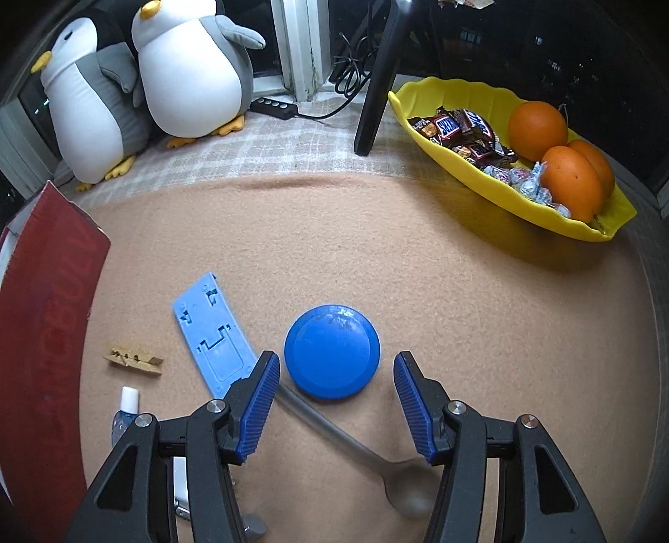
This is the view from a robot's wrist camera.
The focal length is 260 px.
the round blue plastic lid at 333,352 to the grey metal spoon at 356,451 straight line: 5.7 cm
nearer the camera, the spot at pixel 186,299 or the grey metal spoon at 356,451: the grey metal spoon at 356,451
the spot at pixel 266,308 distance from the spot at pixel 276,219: 6.8 cm
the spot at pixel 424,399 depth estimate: 8.1 cm
